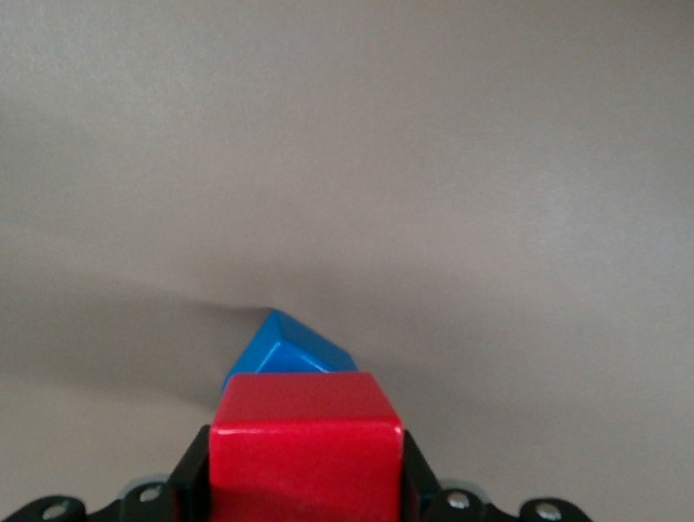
<question>The small deep-red cube at x=304, y=468: more than 5 centimetres from the lens or not? (yes/no)</question>
<answer>Yes.</answer>
<question>Point x=408, y=278: more than 13 centimetres from the lens or not? (yes/no)</question>
<answer>Yes.</answer>
<question>Point x=543, y=29: more than 50 centimetres from the lens or not? (yes/no)</question>
<answer>No.</answer>
<question>Point x=582, y=421: more than 20 centimetres from the lens or not? (yes/no)</question>
<answer>Yes.</answer>
<question>Point x=51, y=232: more than 10 centimetres from the lens or not? (yes/no)</question>
<answer>Yes.</answer>
